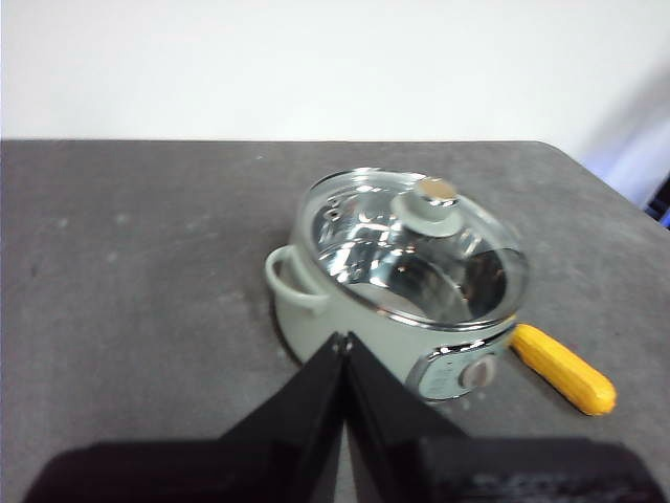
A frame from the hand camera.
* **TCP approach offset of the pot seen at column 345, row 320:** 24 cm
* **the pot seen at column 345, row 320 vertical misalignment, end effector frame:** down: 12 cm
